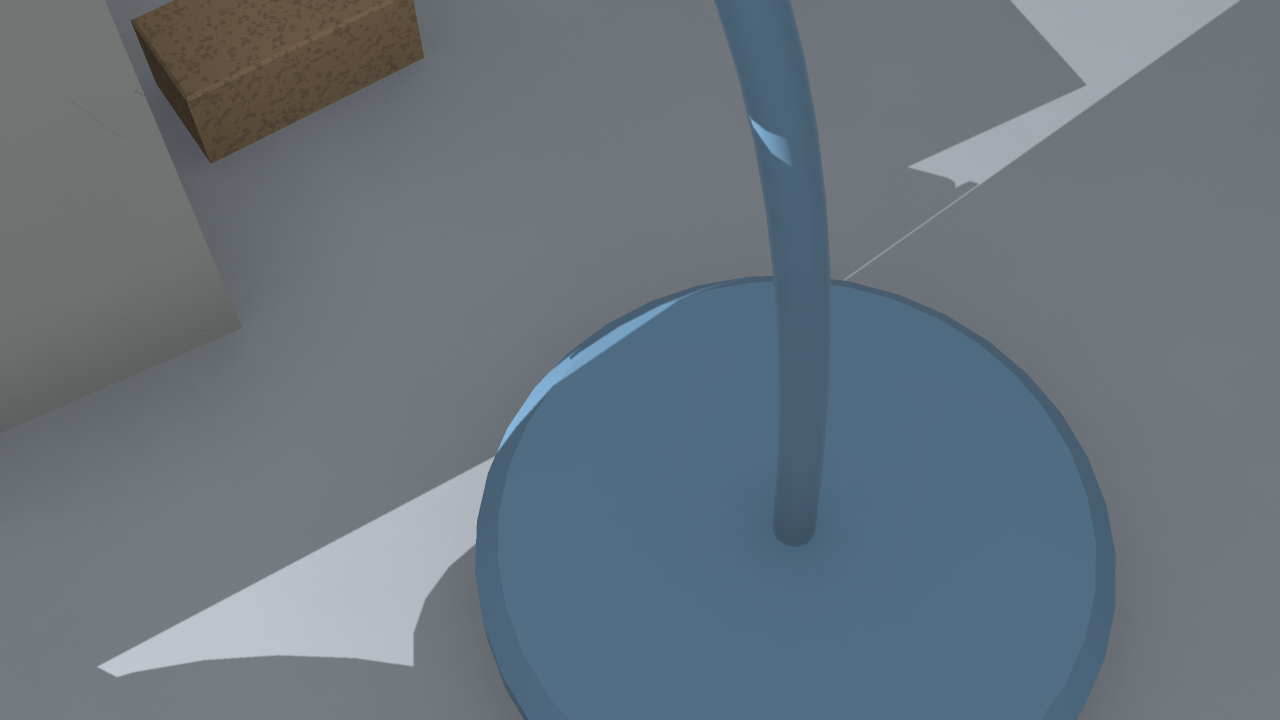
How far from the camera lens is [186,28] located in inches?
15.39

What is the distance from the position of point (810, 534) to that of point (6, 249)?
0.168m

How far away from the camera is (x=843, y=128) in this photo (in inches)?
15.85

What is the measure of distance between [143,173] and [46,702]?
0.108 meters

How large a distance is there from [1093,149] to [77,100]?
23.6cm

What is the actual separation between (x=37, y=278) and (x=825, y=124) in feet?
0.617

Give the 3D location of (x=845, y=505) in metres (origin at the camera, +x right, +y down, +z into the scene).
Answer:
(0.041, 0.029, 0.328)

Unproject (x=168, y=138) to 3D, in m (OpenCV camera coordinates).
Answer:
(-0.117, -0.055, 0.405)

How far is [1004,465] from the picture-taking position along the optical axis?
333 mm

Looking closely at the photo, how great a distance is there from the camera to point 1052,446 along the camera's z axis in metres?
0.335

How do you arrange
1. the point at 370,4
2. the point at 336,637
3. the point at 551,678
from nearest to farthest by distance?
the point at 551,678
the point at 336,637
the point at 370,4

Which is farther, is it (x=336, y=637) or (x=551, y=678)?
(x=336, y=637)

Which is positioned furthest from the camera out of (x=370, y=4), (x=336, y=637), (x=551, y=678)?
(x=370, y=4)

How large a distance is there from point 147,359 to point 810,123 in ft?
0.678

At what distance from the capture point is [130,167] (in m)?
0.319

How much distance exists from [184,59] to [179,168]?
28 mm

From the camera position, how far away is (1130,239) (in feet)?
1.258

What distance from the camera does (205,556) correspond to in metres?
0.345

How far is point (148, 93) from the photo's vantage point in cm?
41.3

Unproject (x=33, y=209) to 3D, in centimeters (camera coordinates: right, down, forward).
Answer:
(-11.7, -2.9, 31.5)

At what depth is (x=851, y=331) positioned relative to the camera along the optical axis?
0.350m

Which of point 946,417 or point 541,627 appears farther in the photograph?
point 946,417
